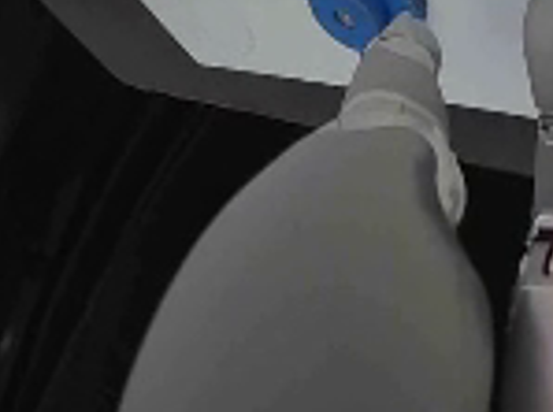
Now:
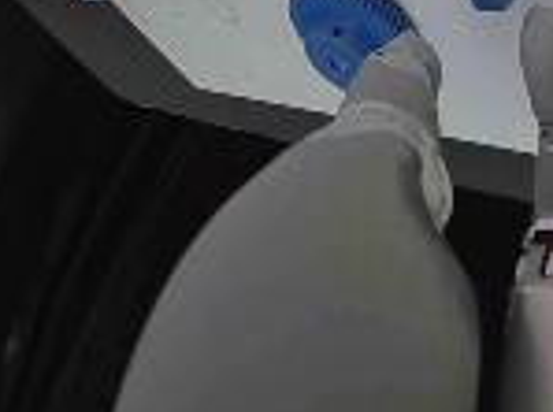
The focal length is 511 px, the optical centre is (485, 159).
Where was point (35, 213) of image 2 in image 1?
[34, 202]
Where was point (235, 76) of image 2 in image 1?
[237, 46]
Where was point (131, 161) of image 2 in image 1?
[132, 153]
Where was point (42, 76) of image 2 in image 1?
[44, 64]
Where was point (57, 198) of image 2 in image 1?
[57, 188]
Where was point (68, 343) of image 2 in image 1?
[65, 333]
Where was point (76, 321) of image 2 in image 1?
[73, 311]
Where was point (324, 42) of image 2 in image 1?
out of view
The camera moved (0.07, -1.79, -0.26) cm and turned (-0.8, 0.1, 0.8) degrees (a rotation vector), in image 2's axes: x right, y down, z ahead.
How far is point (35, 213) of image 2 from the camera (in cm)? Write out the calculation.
Same point in image 1: (34, 202)
Lens distortion: too large to triangulate
Estimated depth ~ 90.6 cm
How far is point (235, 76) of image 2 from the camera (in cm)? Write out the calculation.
Same point in image 1: (237, 46)
Lens distortion: too large to triangulate
Estimated depth ~ 32.6 cm
